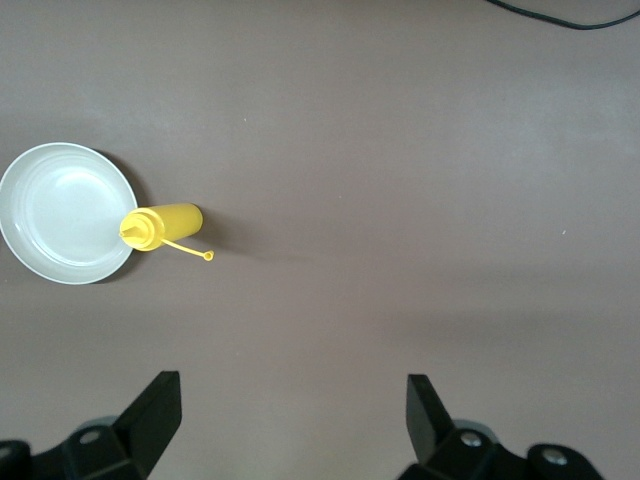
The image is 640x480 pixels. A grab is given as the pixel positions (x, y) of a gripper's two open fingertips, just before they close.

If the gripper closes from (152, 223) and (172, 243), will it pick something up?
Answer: No

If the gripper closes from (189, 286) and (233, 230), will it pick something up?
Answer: No

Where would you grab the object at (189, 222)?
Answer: [[136, 262], [177, 199]]

